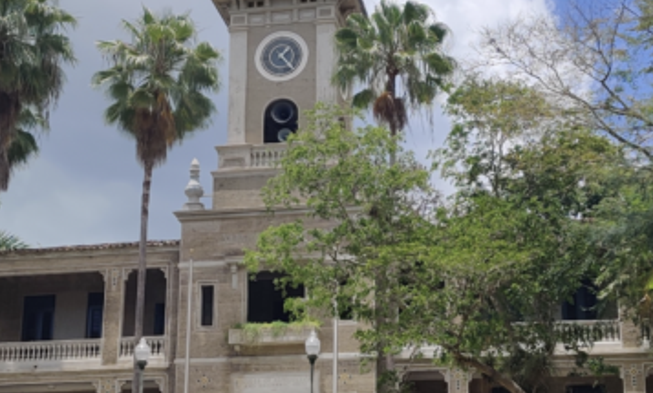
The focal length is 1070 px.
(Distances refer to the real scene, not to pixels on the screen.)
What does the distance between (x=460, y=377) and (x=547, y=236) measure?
24.6ft

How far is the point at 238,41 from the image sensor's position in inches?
1376

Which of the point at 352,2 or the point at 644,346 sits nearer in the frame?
the point at 644,346

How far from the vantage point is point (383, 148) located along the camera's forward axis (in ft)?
77.8

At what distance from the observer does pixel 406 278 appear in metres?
23.5

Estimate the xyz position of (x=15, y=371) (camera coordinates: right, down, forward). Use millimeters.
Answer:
(-9354, 5282, 32082)

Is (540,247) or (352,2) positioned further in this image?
(352,2)

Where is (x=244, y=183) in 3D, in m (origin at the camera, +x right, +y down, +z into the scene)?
(-2.47, -0.38, 32.26)

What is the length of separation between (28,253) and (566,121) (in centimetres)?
1806

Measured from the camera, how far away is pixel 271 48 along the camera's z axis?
34.6 metres

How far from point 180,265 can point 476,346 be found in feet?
38.1

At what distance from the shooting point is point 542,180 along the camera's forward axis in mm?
23346

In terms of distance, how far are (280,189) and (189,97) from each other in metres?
8.49

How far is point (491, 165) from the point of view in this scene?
23.9 m

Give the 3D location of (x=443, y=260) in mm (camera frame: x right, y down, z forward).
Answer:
(2342, 1284, 21470)

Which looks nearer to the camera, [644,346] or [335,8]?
[644,346]

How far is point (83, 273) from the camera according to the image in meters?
33.8

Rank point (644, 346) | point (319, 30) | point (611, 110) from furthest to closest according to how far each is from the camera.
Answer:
point (319, 30) > point (644, 346) > point (611, 110)

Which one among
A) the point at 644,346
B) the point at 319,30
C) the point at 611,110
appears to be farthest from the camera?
the point at 319,30

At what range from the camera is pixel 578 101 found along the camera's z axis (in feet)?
69.8

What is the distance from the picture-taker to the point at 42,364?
32125 millimetres

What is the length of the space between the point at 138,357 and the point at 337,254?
617cm

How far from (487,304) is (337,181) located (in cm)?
420
